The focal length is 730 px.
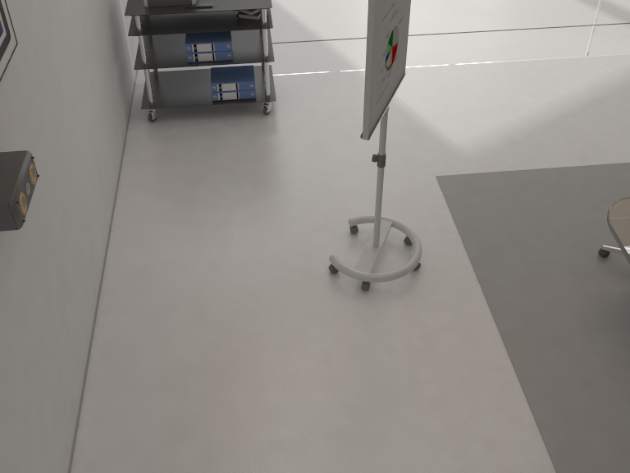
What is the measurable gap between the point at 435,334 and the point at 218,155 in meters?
2.08

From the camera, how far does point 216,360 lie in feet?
12.0

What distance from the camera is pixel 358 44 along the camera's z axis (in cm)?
578

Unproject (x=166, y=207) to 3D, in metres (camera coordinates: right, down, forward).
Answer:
(-0.94, -0.18, 4.58)

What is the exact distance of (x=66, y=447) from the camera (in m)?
3.20

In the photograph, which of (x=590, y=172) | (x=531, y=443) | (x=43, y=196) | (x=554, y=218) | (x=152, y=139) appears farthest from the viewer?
(x=152, y=139)

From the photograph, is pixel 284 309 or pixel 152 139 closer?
pixel 284 309

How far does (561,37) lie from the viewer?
5.94m

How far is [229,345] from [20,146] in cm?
148

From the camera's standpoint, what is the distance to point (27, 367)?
2.73 m

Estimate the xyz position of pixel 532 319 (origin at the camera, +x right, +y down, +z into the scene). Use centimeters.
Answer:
(114, 43, 386)

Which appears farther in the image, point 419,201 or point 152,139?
point 152,139

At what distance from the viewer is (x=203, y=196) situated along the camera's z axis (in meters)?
4.67

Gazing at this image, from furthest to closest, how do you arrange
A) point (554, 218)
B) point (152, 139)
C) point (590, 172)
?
1. point (152, 139)
2. point (590, 172)
3. point (554, 218)

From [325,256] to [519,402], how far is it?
1357 mm

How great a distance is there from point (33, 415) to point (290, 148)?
110 inches

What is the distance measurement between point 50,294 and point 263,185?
6.32 ft

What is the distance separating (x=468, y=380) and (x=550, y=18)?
352 centimetres

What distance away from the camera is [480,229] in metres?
4.40

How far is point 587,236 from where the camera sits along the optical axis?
436cm

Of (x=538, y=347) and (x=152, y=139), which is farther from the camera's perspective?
(x=152, y=139)

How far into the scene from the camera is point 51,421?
2.99m

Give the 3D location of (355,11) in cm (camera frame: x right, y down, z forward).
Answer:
(32, -174, 559)
